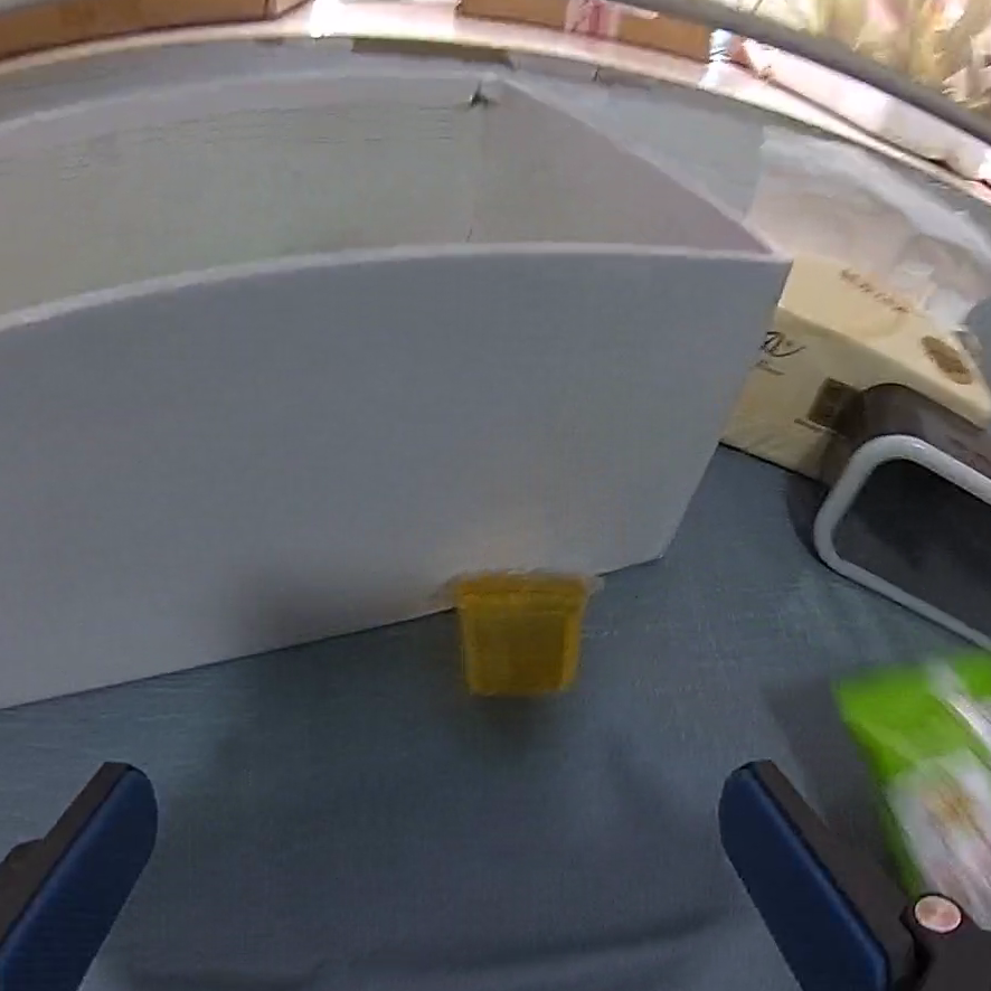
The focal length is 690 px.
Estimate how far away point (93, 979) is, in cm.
12.7
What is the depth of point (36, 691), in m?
0.167
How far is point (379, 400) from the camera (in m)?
0.136
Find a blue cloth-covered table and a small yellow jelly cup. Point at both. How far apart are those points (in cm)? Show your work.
Blue cloth-covered table: at (342, 914), depth ≈ 14.9 cm
Small yellow jelly cup: at (517, 639), depth ≈ 17.6 cm
Offset across the image ≈ 7.7 cm
Depth offset = 17.6 - 14.9 = 2.7 cm
Straight-line distance = √(offset across the image² + depth offset²) = √(7.7² + 2.7²) = 8.2 cm
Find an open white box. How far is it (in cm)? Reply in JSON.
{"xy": [185, 464], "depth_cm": 13.0}
